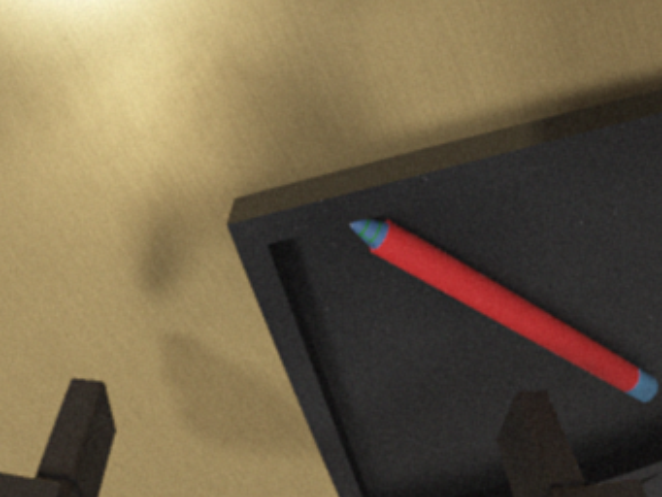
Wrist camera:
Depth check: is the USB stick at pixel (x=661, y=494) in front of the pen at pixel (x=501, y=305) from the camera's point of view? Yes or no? No
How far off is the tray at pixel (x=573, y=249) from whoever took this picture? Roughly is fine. 14 cm
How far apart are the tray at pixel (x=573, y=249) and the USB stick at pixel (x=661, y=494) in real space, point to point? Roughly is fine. 13 cm
